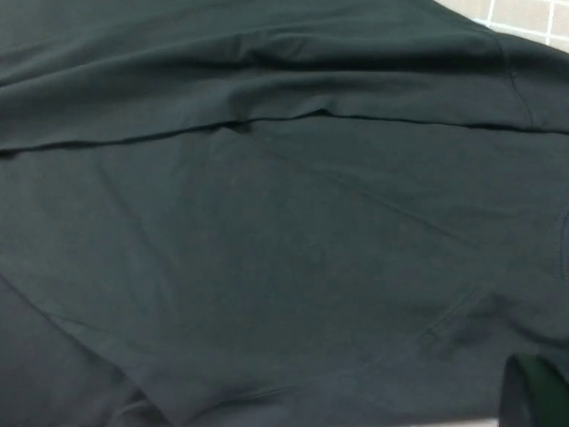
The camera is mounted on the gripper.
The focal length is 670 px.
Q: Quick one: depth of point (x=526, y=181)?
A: 451 mm
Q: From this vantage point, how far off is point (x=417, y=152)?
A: 467 mm
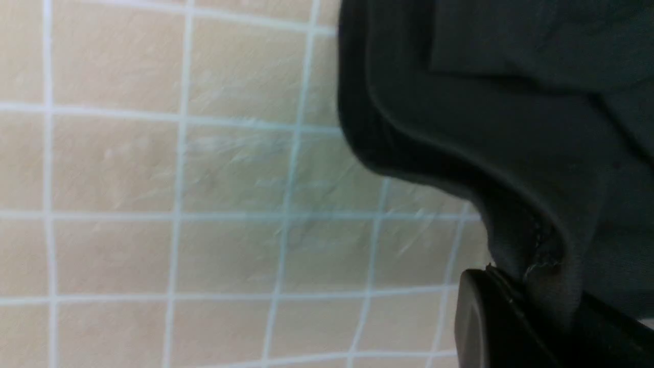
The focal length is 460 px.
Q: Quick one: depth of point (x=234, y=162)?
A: 206 mm
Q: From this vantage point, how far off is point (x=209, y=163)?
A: 203 mm
